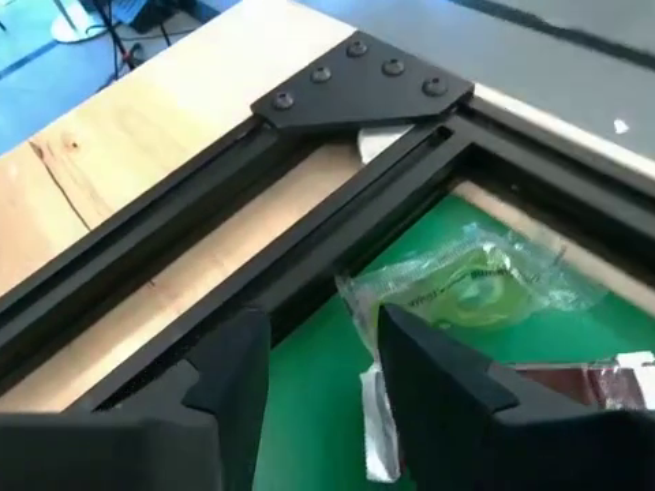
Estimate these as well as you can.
What's the range from the camera to the spot at 123,388? -> 12.3 centimetres
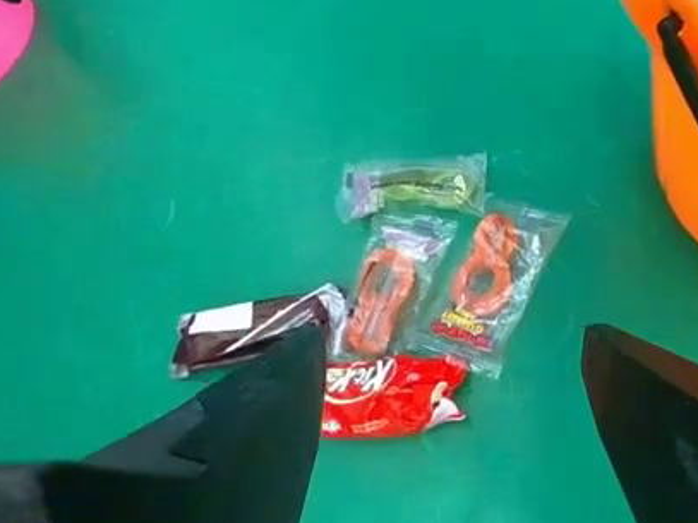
What's the range from the camera to the spot at 381,215? -> 25.8 centimetres
